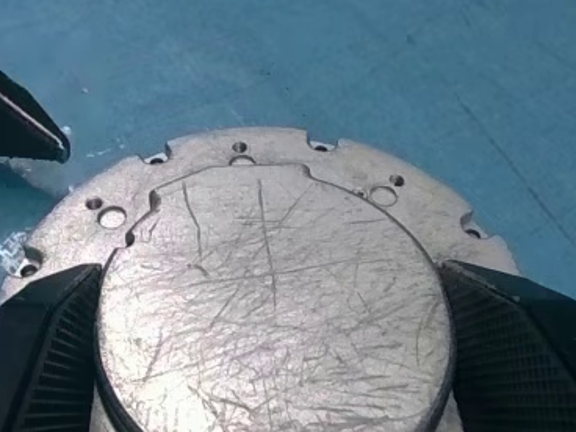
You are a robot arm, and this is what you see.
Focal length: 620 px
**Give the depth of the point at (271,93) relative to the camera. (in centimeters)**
roughly 19.0 cm

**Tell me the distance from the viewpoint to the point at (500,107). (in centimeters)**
roughly 20.0 cm

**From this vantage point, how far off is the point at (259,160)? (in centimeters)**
roughly 12.0 cm

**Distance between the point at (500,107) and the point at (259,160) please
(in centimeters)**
roughly 10.8 cm

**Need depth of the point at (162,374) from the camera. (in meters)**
roughly 0.086 m

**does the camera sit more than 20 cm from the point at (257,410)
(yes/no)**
no

